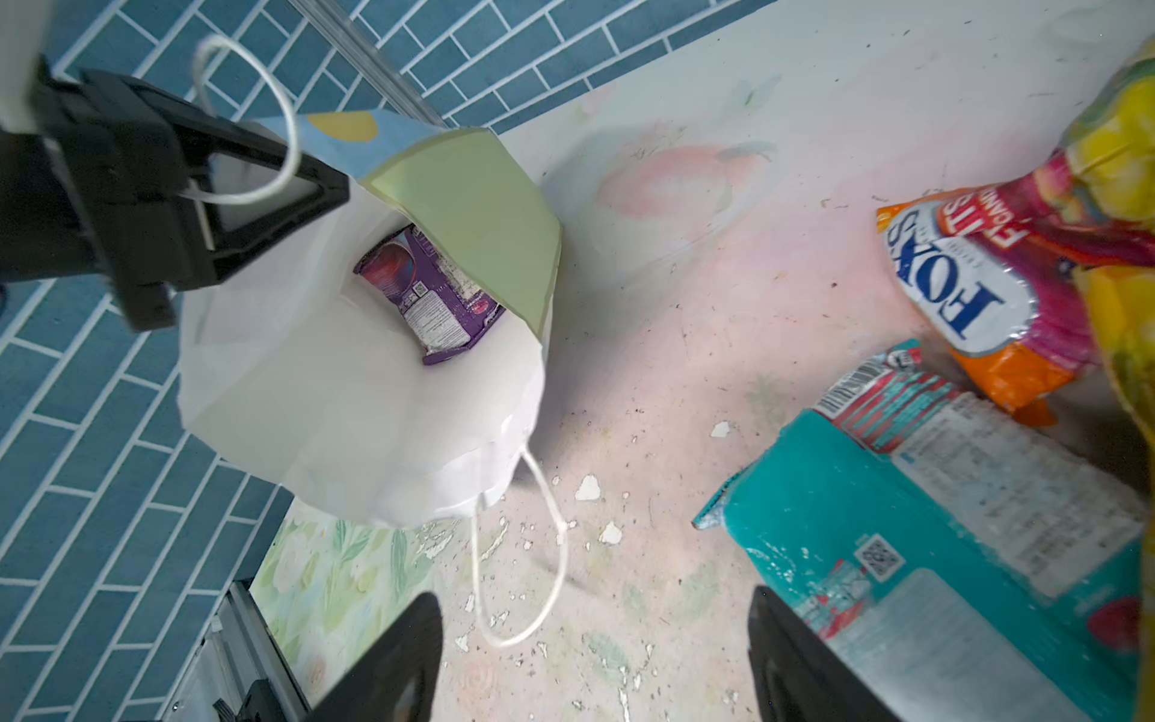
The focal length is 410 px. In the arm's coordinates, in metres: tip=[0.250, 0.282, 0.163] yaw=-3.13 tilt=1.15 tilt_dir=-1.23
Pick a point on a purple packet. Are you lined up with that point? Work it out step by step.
Purple packet: at (451, 311)
Where the gripper would land if lowered vertically: (765, 634)
Offset right in the image ~ -0.198 m
Offset up in the image ~ 0.239 m
Image right, in the arm's axes = (cos(yaw), sin(yaw)) = (cos(-3.13), sin(-3.13)) = (-1.000, -0.012)
Image up, in the arm's axes = (-sin(yaw), cos(yaw)) = (0.012, -1.000)
Move = offset right * image right + offset up * image up = -0.198 * (-1.000, -0.012) + 0.239 * (0.012, -1.000) = (0.201, -0.237) m
New position = tip + move = (0.250, 0.282) + (0.201, -0.237) = (0.451, 0.045) m
Length of the move = sqrt(0.201**2 + (-0.237)**2) = 0.311 m
Lined up (within 0.02 m)? 0.311 >= 0.02, so no
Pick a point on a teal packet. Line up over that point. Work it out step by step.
Teal packet: at (944, 543)
Where the gripper would land if lowered vertically: (765, 634)
Offset right in the image ~ 0.079 m
Offset up in the image ~ 0.023 m
Image right, in the arm's axes = (cos(yaw), sin(yaw)) = (cos(-3.13), sin(-3.13)) = (-1.000, -0.012)
Image up, in the arm's axes = (-sin(yaw), cos(yaw)) = (0.012, -1.000)
Move = offset right * image right + offset up * image up = 0.079 * (-1.000, -0.012) + 0.023 * (0.012, -1.000) = (-0.079, -0.024) m
New position = tip + move = (0.250, 0.282) + (-0.079, -0.024) = (0.171, 0.258) m
Length of the move = sqrt((-0.079)**2 + (-0.024)**2) = 0.083 m
Lined up before the move (within 0.02 m)? 0.083 >= 0.02, so no
